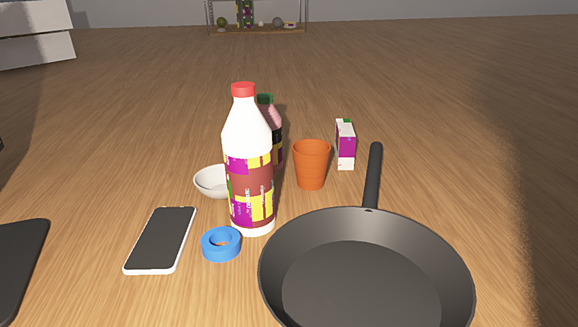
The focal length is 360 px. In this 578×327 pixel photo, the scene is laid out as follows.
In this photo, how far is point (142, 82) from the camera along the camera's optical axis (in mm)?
1289

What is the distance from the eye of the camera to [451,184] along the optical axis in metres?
0.652

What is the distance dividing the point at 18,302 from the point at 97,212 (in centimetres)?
18.8

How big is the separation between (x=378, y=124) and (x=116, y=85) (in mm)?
919

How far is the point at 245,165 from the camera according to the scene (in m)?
0.476

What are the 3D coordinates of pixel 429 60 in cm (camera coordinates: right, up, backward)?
(59.1, 43.0, -151.5)

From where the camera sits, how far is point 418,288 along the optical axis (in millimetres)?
437

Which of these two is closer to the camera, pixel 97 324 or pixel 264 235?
pixel 97 324

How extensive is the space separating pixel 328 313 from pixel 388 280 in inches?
3.60

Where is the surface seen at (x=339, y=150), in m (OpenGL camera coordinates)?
(0.096, 0.025, -0.684)

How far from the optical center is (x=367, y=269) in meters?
0.466

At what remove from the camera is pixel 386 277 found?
453 mm

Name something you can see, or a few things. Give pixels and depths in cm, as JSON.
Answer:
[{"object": "cup", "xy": [311, 164], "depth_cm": 60.7}, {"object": "phone", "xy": [161, 242], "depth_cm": 51.3}, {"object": "bottle", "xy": [249, 164], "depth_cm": 47.5}]

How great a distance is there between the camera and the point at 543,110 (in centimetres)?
97.9

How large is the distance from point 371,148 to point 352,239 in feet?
0.614

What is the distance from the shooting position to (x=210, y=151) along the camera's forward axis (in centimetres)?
78.7

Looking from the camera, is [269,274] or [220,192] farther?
[220,192]
